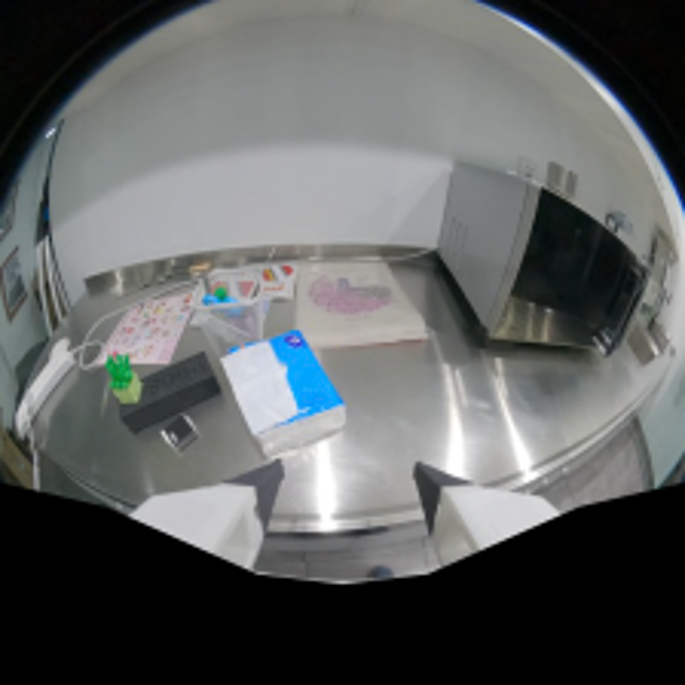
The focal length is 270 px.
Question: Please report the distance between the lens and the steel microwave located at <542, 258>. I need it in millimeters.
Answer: Approximately 392 millimeters.

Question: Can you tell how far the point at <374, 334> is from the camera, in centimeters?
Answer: Approximately 43.7 centimeters.

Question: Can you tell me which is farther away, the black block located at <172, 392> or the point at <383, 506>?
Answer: The black block located at <172, 392>.

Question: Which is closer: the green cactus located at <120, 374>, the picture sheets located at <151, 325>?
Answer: The green cactus.

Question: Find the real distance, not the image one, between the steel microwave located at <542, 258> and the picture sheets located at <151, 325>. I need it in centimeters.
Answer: Approximately 79.3 centimeters.

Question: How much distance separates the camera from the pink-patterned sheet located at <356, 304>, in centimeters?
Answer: Approximately 50.5 centimeters.

